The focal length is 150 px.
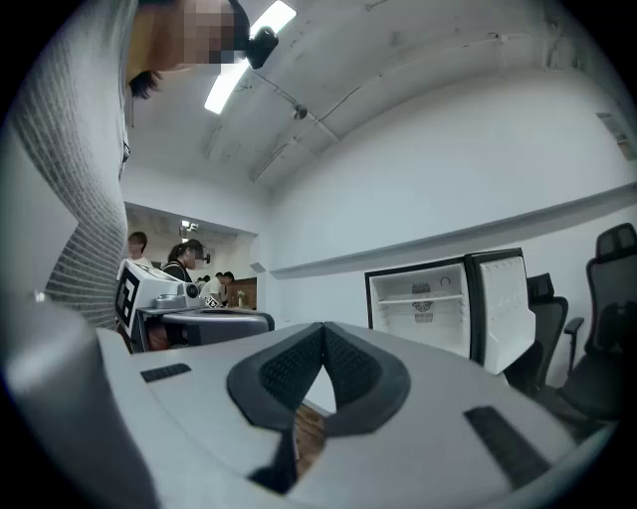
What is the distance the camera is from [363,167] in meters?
1.584

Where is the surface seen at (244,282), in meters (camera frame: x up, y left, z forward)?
(-0.763, 1.930, 3.460)

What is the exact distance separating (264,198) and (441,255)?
3154 mm

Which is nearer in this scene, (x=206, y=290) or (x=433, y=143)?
(x=433, y=143)

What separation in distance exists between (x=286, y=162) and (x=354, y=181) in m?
1.491

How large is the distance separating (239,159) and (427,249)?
130.26 inches

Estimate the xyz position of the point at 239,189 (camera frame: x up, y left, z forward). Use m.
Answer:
(1.234, 1.620, 2.611)

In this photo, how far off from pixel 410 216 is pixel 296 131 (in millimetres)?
1984

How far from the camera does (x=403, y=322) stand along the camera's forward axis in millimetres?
700

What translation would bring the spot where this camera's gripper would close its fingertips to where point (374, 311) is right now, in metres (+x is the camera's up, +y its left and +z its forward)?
(-0.214, -0.243, 0.522)

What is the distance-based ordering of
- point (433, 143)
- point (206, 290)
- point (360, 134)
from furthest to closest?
1. point (206, 290)
2. point (360, 134)
3. point (433, 143)

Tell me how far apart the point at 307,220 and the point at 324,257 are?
675mm

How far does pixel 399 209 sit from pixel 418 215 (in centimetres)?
18.4

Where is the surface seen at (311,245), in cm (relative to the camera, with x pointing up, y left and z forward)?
(9.5, 14.6, 198.8)

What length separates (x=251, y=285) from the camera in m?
3.228

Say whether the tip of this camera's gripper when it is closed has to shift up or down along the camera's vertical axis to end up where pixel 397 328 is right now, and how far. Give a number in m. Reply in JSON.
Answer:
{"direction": "down", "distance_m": 0.361}

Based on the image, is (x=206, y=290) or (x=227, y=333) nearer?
(x=227, y=333)

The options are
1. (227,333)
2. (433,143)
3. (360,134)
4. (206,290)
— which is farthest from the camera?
(206,290)

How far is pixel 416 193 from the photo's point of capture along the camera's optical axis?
1.162 metres

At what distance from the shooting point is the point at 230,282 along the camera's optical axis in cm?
302.4

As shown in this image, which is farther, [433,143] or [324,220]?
[324,220]

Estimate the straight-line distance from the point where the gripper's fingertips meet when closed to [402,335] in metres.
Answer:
0.826

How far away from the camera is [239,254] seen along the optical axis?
370.4cm

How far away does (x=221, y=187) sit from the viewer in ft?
7.719

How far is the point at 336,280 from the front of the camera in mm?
1729

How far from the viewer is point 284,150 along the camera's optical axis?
2126mm

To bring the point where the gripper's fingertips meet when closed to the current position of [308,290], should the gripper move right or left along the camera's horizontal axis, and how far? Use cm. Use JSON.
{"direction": "left", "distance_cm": 18.6}
